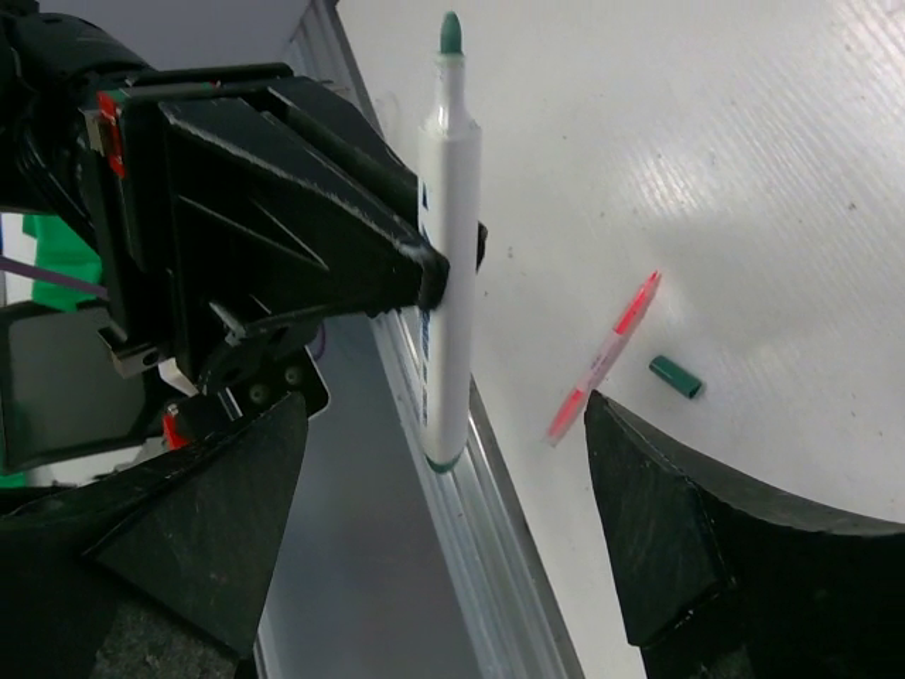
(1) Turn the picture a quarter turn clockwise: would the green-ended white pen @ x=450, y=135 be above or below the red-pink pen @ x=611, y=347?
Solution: above
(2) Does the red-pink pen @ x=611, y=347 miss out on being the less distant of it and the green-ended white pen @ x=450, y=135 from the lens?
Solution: yes
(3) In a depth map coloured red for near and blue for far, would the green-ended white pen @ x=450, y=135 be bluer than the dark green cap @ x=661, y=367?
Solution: no
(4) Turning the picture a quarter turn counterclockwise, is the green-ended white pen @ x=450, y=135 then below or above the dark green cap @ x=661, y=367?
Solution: below
